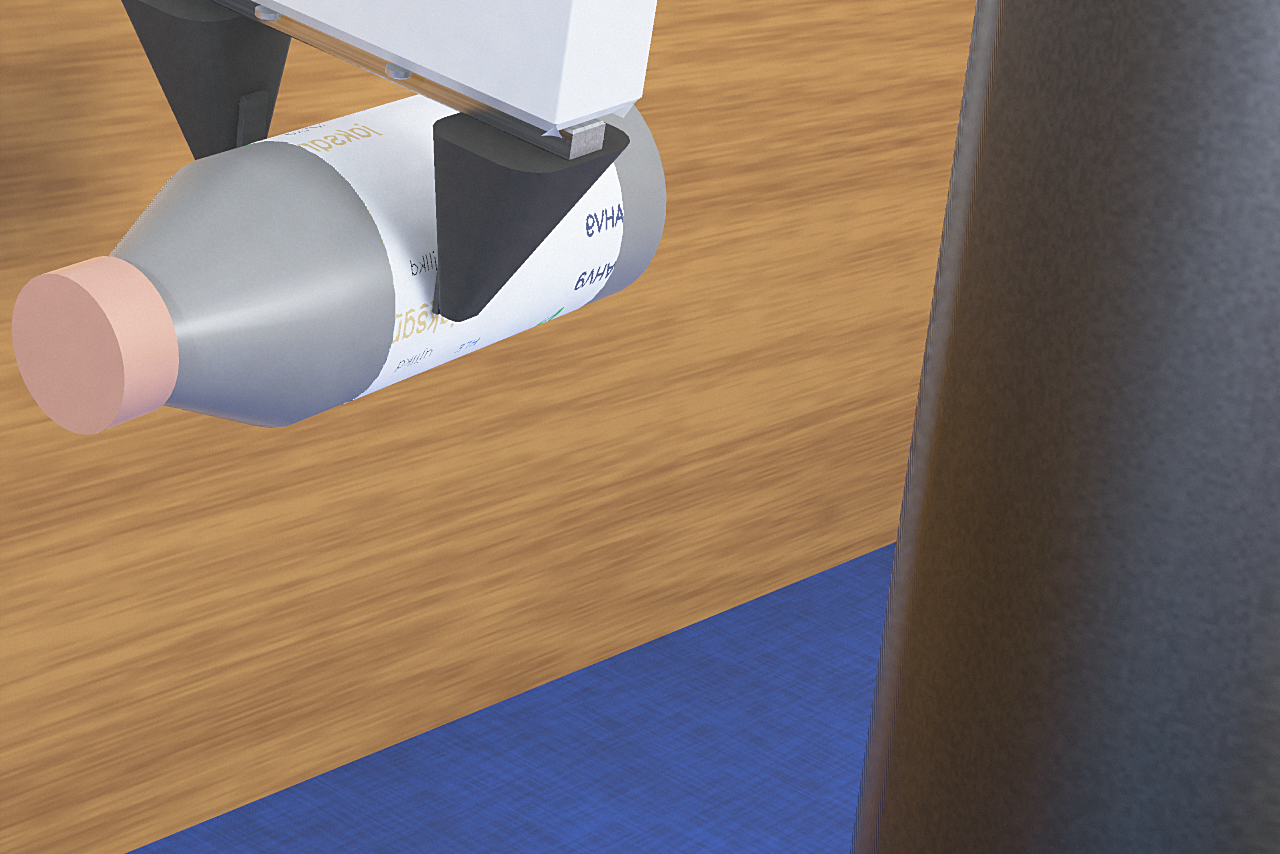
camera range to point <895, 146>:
1002 mm
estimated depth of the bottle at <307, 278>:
498 mm
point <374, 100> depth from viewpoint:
759 mm
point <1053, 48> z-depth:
209 mm
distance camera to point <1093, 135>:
204 mm
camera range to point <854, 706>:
962 mm
